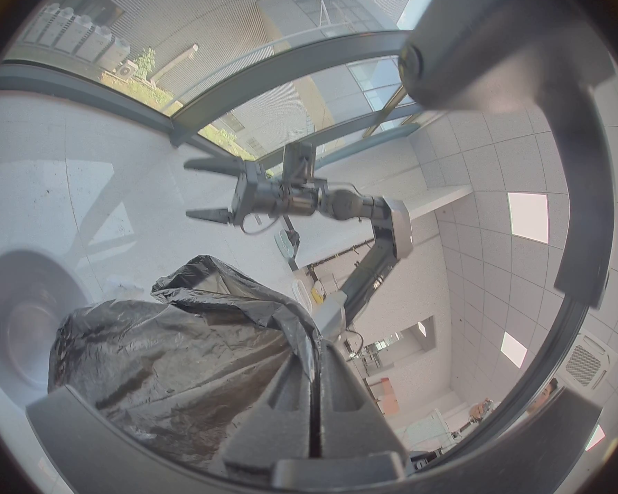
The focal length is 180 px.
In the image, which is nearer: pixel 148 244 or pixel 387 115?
pixel 148 244

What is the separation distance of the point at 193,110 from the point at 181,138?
0.556 ft

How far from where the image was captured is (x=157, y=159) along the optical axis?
662mm

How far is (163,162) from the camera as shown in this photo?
0.701 metres

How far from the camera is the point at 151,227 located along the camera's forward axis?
1.790ft

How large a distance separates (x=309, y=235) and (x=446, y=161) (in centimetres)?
255.4

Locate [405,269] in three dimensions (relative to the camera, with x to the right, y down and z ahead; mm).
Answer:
(1987, 453, 3401)

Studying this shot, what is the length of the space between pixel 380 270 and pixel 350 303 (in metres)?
0.103

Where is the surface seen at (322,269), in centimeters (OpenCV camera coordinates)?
(26.9, 44.4, 344.0)

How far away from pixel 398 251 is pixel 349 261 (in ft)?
10.018

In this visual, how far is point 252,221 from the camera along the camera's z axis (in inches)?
65.27

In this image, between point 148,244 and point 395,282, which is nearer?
point 148,244

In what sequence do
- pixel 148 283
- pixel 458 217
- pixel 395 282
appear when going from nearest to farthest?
pixel 148 283
pixel 458 217
pixel 395 282

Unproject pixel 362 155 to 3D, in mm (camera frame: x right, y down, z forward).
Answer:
(942, -1613, 2912)

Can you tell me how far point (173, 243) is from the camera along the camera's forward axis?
2.081ft

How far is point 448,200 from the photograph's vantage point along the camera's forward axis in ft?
6.833

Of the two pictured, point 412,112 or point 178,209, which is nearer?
point 178,209

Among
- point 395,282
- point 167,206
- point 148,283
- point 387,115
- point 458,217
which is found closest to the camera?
point 148,283

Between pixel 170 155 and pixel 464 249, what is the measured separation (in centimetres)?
414.9

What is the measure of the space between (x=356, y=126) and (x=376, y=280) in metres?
2.310

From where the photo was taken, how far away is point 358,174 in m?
2.981

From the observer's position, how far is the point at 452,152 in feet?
6.720

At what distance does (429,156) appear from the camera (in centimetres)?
258.0
